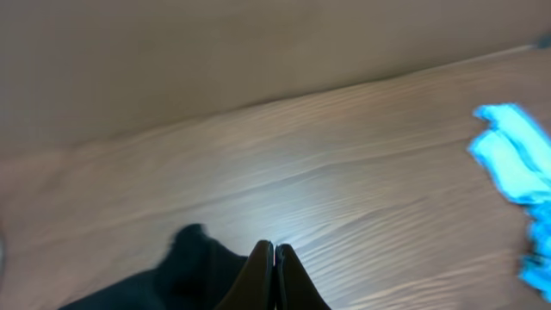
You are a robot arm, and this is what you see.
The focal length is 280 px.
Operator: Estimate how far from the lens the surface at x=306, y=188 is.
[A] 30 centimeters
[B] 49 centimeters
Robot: B
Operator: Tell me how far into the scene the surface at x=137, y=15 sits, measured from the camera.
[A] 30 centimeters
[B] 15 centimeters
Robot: A
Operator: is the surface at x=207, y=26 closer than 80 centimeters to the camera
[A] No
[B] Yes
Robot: B
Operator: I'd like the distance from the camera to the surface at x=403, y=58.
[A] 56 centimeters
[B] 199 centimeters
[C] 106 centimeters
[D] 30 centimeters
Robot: A
